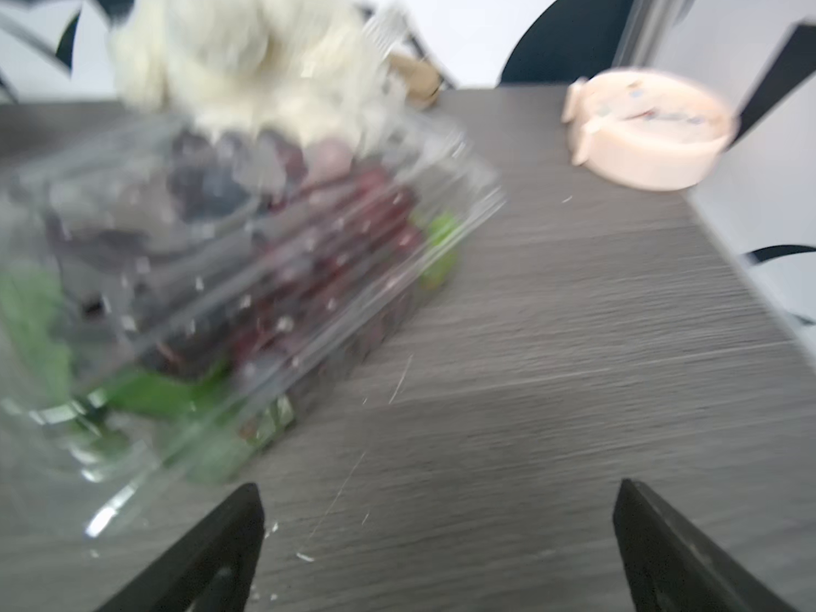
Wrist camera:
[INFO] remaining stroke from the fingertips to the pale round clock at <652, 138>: 0.247 meters.
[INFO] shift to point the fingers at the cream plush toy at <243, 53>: 0.117 meters left, 0.106 meters up.
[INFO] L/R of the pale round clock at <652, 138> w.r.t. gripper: Right.
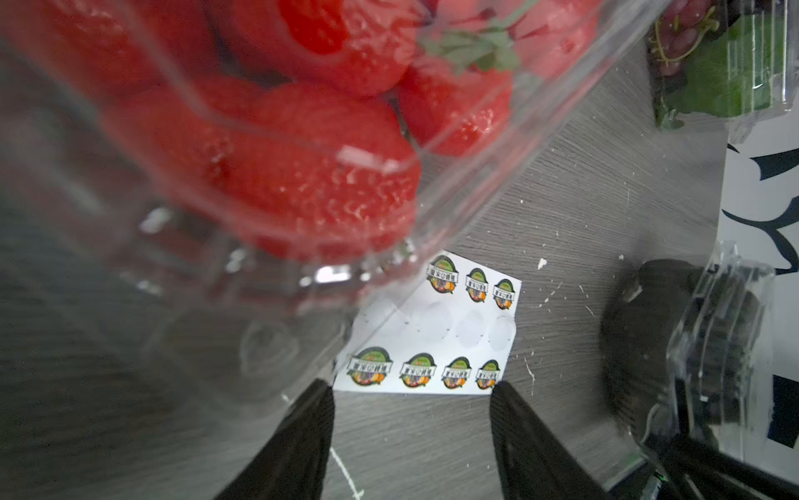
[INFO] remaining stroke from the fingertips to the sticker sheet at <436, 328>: 0.053 meters.
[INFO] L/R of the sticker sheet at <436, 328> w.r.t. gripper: Right.
